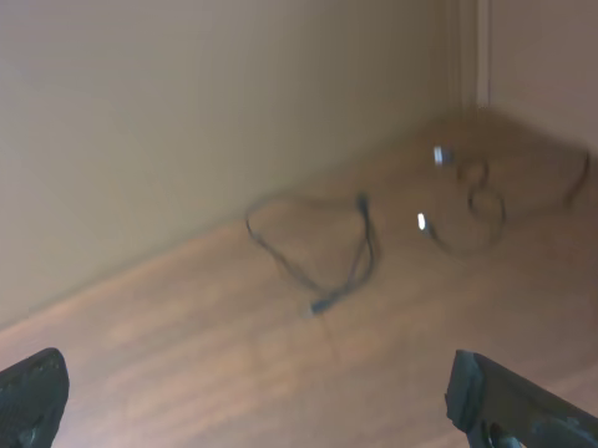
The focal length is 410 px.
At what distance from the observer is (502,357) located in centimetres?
47.0

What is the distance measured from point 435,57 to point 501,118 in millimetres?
168

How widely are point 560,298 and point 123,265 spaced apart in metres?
0.719

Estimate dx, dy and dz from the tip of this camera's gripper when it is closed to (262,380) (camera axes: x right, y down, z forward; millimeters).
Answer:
(-41, 171, 435)

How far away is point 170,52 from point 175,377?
1.593 feet

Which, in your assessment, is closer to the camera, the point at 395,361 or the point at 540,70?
the point at 395,361

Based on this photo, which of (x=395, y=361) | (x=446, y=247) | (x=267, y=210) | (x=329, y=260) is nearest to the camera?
(x=395, y=361)

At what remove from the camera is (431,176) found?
2.377ft

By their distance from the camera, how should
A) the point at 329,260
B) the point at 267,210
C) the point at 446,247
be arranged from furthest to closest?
1. the point at 267,210
2. the point at 329,260
3. the point at 446,247

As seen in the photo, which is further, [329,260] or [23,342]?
[23,342]

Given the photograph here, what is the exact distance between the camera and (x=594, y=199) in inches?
23.35

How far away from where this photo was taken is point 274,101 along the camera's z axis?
0.703 meters

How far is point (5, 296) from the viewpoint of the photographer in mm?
735

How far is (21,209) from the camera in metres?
0.654

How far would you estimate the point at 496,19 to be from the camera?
2.335 feet

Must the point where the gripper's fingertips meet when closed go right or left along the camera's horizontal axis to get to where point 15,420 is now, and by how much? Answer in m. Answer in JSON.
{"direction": "left", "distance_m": 0.045}

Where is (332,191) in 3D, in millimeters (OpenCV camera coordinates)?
(61, -62, 773)

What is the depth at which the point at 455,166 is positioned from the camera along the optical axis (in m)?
0.726

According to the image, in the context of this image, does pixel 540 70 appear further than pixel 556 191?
Yes

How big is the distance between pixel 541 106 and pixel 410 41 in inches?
9.64

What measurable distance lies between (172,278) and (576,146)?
2.326 ft

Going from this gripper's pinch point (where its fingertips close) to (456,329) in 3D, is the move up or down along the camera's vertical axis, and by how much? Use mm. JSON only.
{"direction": "down", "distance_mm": 94}

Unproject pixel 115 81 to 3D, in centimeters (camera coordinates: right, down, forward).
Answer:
(-28.2, -21.9, 59.5)

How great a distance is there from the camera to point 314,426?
0.469 m

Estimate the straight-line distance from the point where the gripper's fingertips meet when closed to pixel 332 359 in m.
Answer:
0.455

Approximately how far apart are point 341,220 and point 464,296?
24.0 cm

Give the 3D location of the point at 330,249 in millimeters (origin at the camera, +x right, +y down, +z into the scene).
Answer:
(50, 42, 665)
